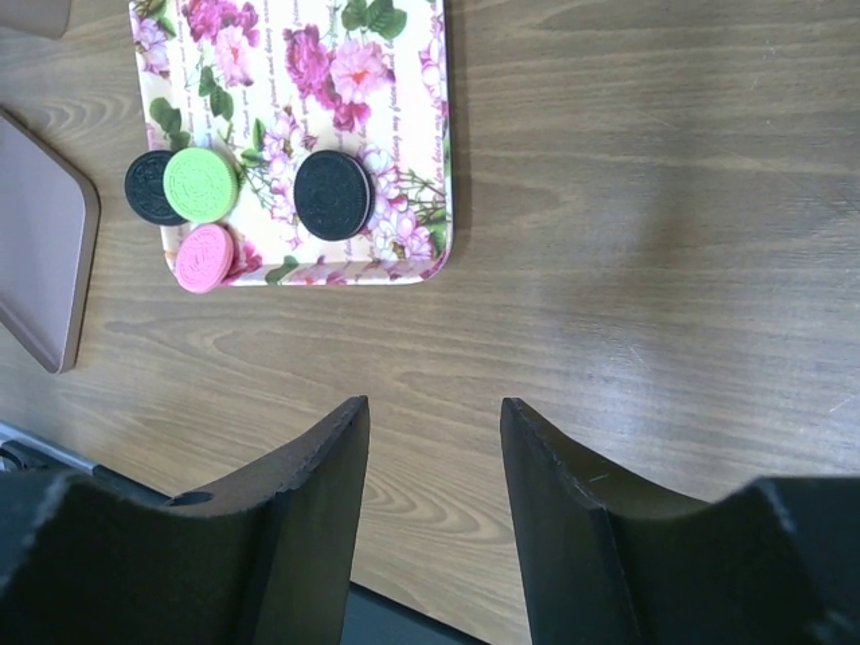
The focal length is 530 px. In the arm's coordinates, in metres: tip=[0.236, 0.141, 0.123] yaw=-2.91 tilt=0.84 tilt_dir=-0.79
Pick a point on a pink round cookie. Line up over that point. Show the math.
Pink round cookie: pixel (204, 258)
Spot straight below the gripper: (554, 320)
Gap right in the picture: about -0.213 m
Gap up in the picture: about 0.024 m
Picture right, in the arm's axes = (cos(yaw), sin(yaw)) = (cos(-2.91), sin(-2.91)) = (-0.973, -0.230)
Picture up, in the arm's axes = (-sin(yaw), cos(yaw)) = (0.230, -0.973)
Move = gap right * picture right + gap up * picture up = -0.213 * (-0.973, -0.230) + 0.024 * (0.230, -0.973) = (0.213, 0.026) m
New position = tip + move = (0.236, 0.141) + (0.213, 0.026) = (0.449, 0.167) m
Length of the move = sqrt(0.213^2 + 0.026^2) = 0.215 m
Lined up before the move (within 0.02 m)? 0.215 >= 0.02, so no
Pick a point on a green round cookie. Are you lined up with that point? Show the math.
Green round cookie: pixel (202, 184)
Spot straight below the gripper: (554, 320)
Gap right in the picture: about -0.209 m
Gap up in the picture: about 0.067 m
Picture right, in the arm's axes = (cos(yaw), sin(yaw)) = (cos(-2.91), sin(-2.91)) = (-0.973, -0.230)
Picture up, in the arm's axes = (-sin(yaw), cos(yaw)) = (0.230, -0.973)
Move = gap right * picture right + gap up * picture up = -0.209 * (-0.973, -0.230) + 0.067 * (0.230, -0.973) = (0.219, -0.017) m
New position = tip + move = (0.236, 0.141) + (0.219, -0.017) = (0.455, 0.124) m
Length of the move = sqrt(0.219^2 + (-0.017)^2) = 0.220 m
Lined up (within 0.02 m)? 0.220 >= 0.02, so no
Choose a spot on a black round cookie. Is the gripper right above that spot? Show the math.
Black round cookie: pixel (332, 188)
Spot straight below the gripper: (554, 320)
Gap right in the picture: about -0.112 m
Gap up in the picture: about 0.061 m
Picture right, in the arm's axes = (cos(yaw), sin(yaw)) = (cos(-2.91), sin(-2.91)) = (-0.973, -0.230)
Picture up, in the arm's axes = (-sin(yaw), cos(yaw)) = (0.230, -0.973)
Move = gap right * picture right + gap up * picture up = -0.112 * (-0.973, -0.230) + 0.061 * (0.230, -0.973) = (0.123, -0.034) m
New position = tip + move = (0.236, 0.141) + (0.123, -0.034) = (0.359, 0.107) m
Length of the move = sqrt(0.123^2 + (-0.034)^2) = 0.128 m
Lined up (within 0.02 m)? 0.128 >= 0.02, so no
